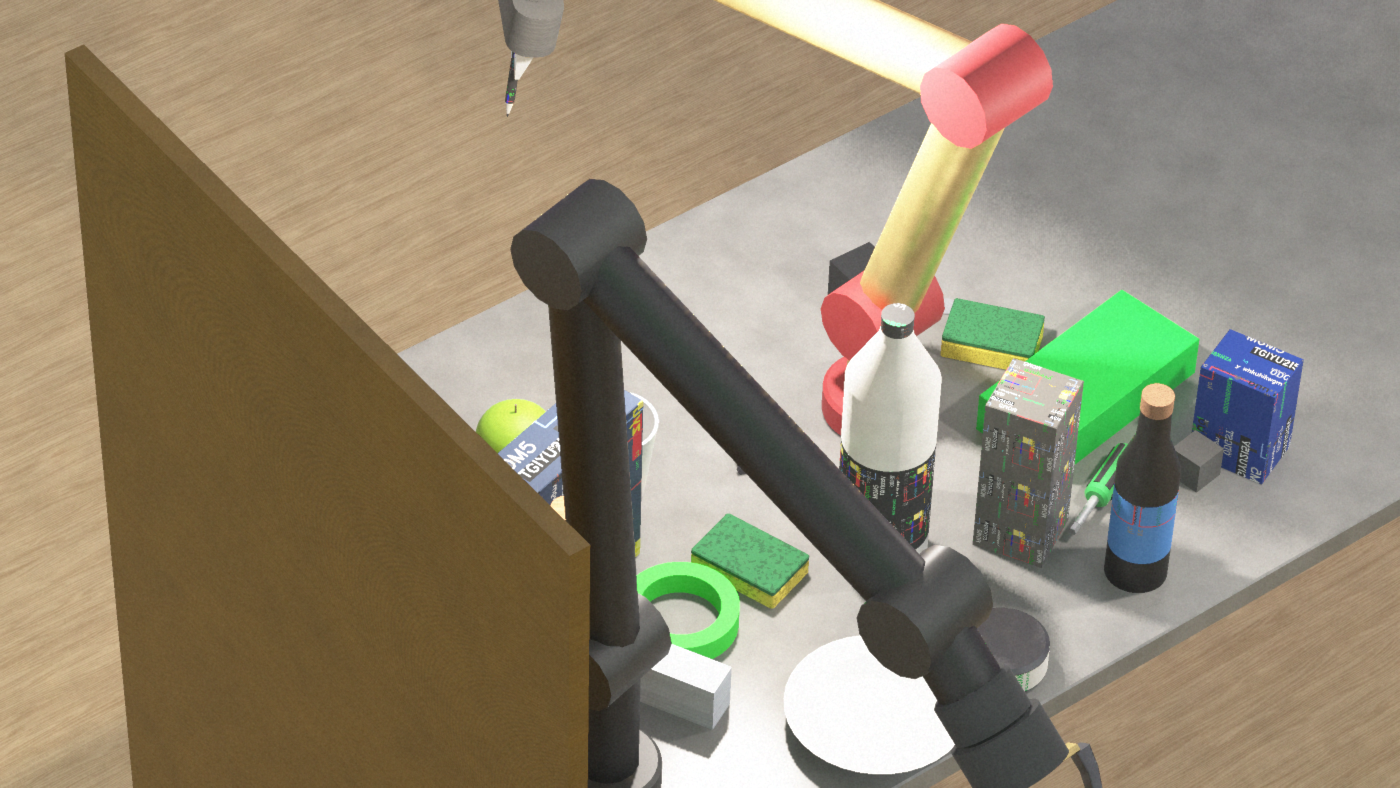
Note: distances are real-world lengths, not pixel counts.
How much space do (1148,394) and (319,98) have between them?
228.3 cm

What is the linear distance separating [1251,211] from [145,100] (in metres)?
2.011

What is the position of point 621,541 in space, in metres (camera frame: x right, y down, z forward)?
(-0.067, 0.125, 3.949)

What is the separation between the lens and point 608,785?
414.2 centimetres

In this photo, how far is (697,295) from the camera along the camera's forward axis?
15.262 feet

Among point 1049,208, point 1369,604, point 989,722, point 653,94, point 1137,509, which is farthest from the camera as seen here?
point 653,94

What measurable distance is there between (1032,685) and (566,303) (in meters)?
0.754

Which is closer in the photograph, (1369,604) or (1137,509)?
(1137,509)

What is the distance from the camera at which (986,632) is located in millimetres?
4285

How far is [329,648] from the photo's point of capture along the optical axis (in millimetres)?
4143

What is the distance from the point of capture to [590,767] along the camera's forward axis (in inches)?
162.77

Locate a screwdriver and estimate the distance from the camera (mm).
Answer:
[1099,487], 4436 mm

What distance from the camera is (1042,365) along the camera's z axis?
4523mm

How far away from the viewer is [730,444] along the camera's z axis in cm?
373.1

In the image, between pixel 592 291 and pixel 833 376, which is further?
pixel 833 376

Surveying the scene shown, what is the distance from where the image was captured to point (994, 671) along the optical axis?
373.0 centimetres

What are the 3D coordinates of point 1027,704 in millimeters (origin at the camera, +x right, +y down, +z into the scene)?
(263, 249, 3737)

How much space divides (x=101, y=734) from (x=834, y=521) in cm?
194.6

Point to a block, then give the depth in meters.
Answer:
(688, 687), 4.216 meters
